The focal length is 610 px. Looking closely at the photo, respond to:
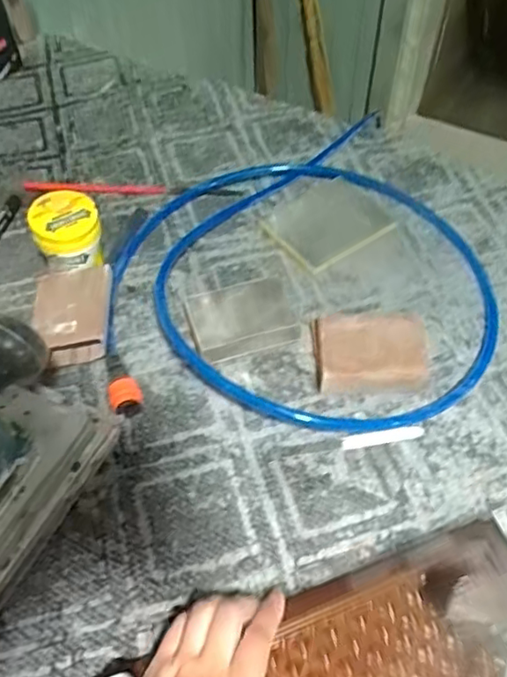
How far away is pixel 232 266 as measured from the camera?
0.66 meters

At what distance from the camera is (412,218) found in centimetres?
69.4

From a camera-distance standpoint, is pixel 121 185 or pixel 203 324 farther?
pixel 121 185

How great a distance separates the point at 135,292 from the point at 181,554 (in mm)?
284

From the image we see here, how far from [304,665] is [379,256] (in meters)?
0.41

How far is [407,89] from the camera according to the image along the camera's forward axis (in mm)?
1628

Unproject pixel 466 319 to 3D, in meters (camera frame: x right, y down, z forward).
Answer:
(0.215, -0.019, 0.606)

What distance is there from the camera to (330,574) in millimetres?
451

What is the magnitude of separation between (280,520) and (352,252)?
1.038 ft

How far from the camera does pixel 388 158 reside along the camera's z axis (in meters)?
0.75

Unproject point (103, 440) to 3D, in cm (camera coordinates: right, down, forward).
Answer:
(-12.5, 8.5, 50.9)

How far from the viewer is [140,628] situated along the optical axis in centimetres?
43.3

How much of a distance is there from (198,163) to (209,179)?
4.2cm

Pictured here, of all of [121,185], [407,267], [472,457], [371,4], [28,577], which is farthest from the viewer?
[371,4]

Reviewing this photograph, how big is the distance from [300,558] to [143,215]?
427 millimetres

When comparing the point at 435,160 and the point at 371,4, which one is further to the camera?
the point at 371,4

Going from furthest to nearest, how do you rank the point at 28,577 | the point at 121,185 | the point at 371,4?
the point at 371,4 → the point at 121,185 → the point at 28,577

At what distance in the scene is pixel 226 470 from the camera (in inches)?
19.99

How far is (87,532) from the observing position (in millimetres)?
477

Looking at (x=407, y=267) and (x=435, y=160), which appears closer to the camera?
(x=407, y=267)

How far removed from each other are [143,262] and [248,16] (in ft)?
4.00

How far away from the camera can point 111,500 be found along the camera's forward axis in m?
0.49

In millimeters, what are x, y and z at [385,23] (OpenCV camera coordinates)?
(334, -793, 1531)
